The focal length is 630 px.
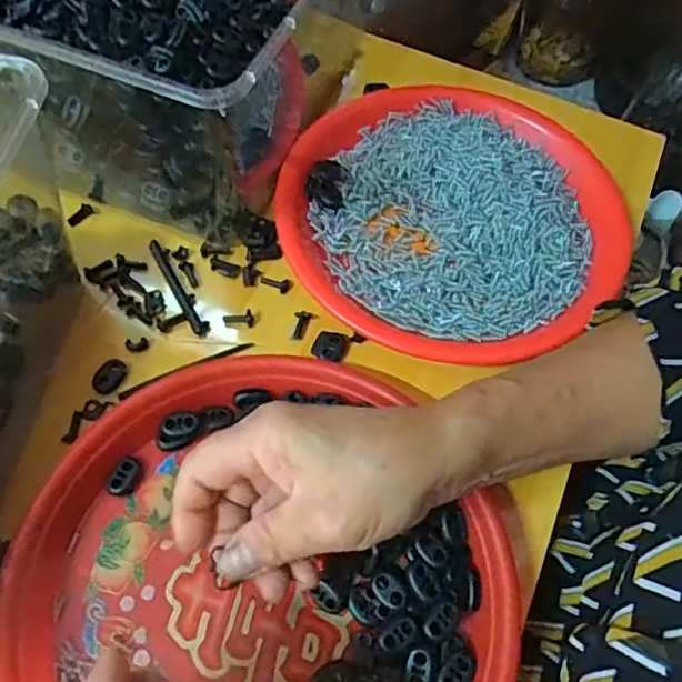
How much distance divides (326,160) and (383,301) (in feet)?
0.40

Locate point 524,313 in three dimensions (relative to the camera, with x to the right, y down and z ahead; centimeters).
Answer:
(11.4, -1.7, 39.2)

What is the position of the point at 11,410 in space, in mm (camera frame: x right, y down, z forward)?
(-188, 40, 359)

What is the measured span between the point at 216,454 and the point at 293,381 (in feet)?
0.33

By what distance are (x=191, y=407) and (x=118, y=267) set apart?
0.376ft

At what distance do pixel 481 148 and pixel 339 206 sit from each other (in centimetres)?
10.8

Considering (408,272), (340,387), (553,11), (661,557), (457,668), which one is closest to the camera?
(661,557)

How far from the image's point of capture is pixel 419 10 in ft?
3.94

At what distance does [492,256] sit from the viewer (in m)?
0.41

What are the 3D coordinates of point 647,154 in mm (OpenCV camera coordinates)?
(254, -155, 524)

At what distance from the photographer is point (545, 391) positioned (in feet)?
0.93

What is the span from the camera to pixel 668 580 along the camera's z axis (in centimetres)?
22.4

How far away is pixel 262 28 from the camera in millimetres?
459

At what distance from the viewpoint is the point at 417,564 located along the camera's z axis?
316 mm

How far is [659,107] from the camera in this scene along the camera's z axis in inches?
40.25

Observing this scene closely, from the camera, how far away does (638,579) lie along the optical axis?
9.32 inches

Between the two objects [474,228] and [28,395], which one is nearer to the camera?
[28,395]

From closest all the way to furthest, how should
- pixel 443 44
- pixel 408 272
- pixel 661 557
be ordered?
pixel 661 557, pixel 408 272, pixel 443 44

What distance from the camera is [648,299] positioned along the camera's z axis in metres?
0.32

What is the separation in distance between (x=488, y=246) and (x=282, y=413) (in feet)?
0.72

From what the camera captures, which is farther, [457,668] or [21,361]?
[21,361]

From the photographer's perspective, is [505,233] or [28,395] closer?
[28,395]

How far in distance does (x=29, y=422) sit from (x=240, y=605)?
0.527ft
